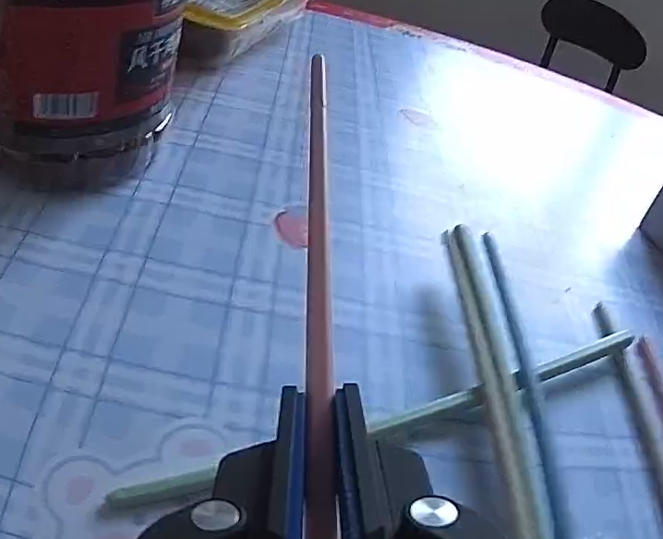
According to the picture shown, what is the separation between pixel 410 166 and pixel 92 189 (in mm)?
172

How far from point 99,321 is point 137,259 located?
0.113 feet

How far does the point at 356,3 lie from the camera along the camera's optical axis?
1.161m

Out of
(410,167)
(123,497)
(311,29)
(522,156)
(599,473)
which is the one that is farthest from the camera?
(311,29)

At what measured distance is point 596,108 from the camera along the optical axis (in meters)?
0.519

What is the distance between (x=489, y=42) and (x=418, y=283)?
116.1cm

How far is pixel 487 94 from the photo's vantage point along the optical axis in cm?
44.3

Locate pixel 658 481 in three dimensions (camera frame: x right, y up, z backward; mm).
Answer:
(133, -85, -192)

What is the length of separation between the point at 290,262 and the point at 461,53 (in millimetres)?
375

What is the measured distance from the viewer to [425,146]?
339mm

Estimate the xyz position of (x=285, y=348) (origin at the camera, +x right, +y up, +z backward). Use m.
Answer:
(-0.016, -0.027, -0.198)

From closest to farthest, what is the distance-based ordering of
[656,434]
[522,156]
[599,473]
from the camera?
1. [599,473]
2. [656,434]
3. [522,156]

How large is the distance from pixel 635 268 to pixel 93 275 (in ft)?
0.952

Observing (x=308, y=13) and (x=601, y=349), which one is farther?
(x=308, y=13)

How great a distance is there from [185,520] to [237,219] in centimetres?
17.8

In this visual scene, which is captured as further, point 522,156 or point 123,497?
point 522,156

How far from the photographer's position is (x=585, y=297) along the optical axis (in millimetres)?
270

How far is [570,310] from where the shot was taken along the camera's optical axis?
25.8 centimetres

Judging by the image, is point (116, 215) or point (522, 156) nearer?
point (116, 215)

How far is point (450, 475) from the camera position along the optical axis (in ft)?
0.575

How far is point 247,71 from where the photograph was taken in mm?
355

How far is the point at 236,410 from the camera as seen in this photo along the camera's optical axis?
17.4cm

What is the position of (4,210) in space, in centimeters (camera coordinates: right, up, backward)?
(-13.6, 2.5, -20.8)
